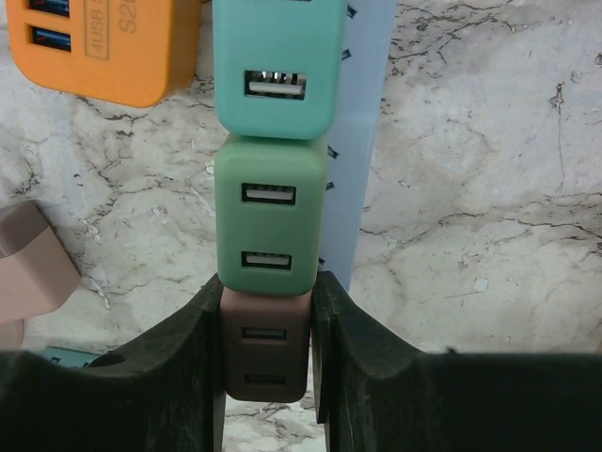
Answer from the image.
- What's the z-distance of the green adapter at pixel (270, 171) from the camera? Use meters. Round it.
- 0.09 m.
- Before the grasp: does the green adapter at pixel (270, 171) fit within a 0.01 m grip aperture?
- No.
